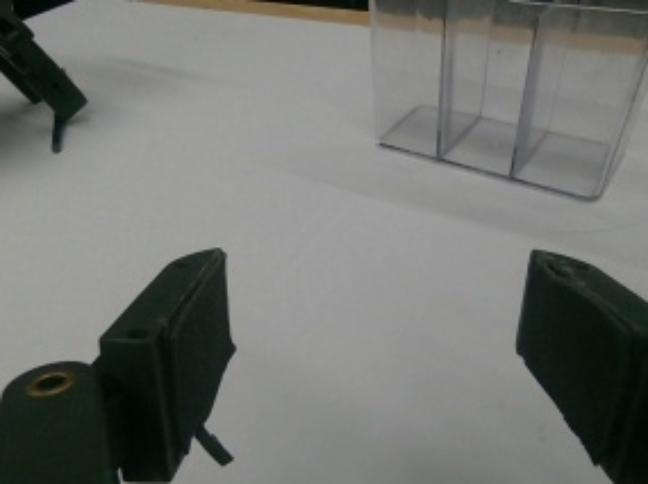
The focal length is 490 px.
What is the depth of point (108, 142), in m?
0.33
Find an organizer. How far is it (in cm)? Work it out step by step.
Pixel: (512, 76)
Endpoints: (376, 99), (640, 99)
Apparent size = 640 - 376 = 264 px
True size ≈ 12.6 cm
Distance from the camera = focal length × true size / apparent size = 490 × 12.6 / 264 = 23.4 cm
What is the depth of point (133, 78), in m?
0.41
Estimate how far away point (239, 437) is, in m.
0.17
